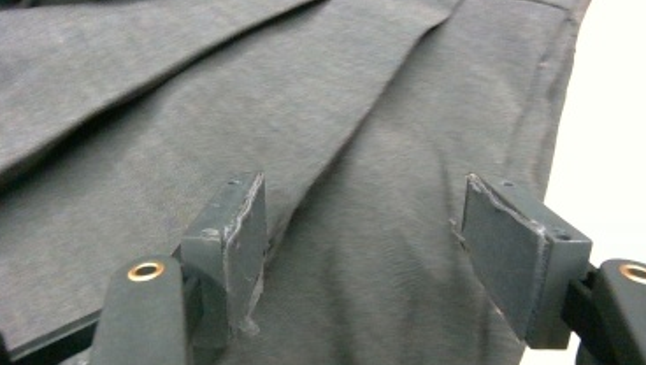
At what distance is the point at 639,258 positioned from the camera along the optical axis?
0.144m

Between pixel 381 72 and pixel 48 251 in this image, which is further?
pixel 381 72

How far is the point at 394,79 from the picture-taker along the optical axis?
171mm

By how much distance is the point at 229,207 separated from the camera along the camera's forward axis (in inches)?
3.15

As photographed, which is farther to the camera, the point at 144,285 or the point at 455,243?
the point at 455,243

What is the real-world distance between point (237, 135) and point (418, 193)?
6.8cm

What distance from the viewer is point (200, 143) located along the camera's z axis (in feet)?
0.430

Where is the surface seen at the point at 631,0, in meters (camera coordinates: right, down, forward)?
(0.190, -0.112, 0.227)

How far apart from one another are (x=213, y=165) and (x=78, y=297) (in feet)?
0.169

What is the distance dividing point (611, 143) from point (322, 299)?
6.04 inches

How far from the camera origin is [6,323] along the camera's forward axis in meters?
0.094

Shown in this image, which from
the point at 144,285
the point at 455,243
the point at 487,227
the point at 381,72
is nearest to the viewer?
the point at 144,285

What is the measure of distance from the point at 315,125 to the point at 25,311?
100mm

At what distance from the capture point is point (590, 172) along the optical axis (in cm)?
16.4

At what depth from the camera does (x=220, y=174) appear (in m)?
0.123

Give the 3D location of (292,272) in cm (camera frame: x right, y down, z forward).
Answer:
(-0.9, 2.6, 10.9)

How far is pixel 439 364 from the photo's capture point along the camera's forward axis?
92 millimetres

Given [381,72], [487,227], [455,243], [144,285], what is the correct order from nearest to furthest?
[144,285] < [487,227] < [455,243] < [381,72]

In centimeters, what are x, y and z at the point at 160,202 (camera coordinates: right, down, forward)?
(-4.9, 0.6, 11.6)

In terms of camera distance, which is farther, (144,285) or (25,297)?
(25,297)

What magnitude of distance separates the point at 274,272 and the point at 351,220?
0.028 meters

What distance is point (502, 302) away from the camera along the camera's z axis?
0.078 meters

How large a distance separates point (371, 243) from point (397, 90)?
3.14 inches
